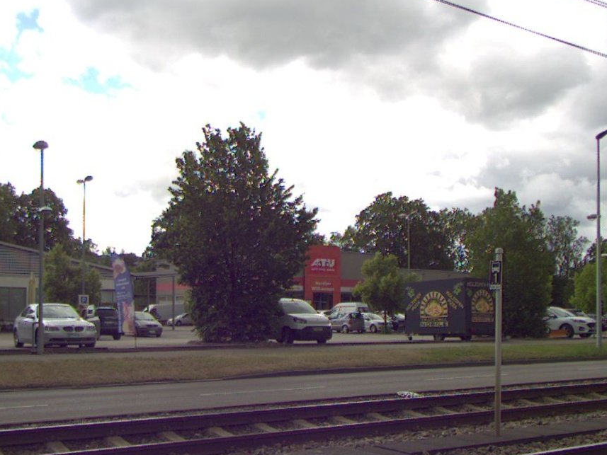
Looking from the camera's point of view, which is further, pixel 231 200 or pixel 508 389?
pixel 231 200

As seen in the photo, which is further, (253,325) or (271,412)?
(253,325)

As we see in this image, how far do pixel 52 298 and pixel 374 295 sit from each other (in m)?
23.4

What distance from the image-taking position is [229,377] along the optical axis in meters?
15.2

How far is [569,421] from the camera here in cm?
818

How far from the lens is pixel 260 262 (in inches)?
1013

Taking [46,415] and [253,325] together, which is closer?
[46,415]

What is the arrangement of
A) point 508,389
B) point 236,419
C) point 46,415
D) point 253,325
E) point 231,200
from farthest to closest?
1. point 231,200
2. point 253,325
3. point 508,389
4. point 236,419
5. point 46,415

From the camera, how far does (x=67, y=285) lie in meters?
37.7

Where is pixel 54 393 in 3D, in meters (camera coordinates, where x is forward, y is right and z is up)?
(11.71, -4.39, -2.81)

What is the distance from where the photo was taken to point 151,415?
25.9 ft

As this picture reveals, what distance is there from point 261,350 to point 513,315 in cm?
1968

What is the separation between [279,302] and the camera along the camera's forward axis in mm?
26972

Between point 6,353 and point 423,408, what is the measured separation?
36.1 feet

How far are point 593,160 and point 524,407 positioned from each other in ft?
71.9

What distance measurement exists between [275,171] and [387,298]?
2636 centimetres

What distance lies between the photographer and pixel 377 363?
20.4m

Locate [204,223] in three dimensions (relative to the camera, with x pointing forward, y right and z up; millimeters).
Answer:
(25464, -3660, 168)

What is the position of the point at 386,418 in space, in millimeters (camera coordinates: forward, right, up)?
(8214, 959, -2152)

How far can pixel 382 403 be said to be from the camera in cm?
1017

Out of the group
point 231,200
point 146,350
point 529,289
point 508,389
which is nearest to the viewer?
point 508,389

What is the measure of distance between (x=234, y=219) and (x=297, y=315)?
4773 mm

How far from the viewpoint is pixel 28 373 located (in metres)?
14.6
